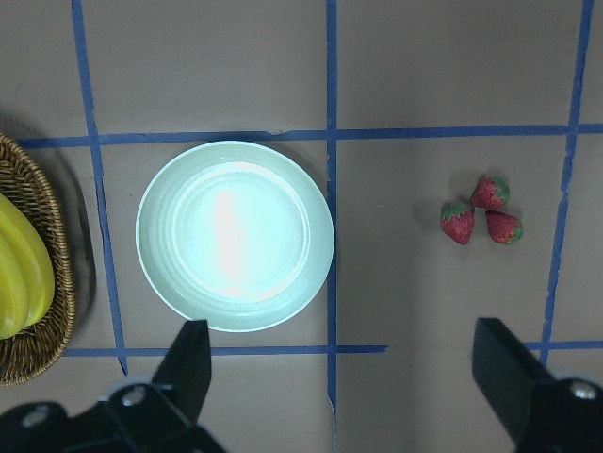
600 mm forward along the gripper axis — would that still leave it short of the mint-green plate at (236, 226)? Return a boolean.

false

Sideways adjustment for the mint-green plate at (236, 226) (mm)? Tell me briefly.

94 mm left.

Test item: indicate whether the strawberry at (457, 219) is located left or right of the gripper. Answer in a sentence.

I'm going with right.

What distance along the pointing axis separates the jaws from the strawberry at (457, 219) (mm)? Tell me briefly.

About 279 mm along the axis.

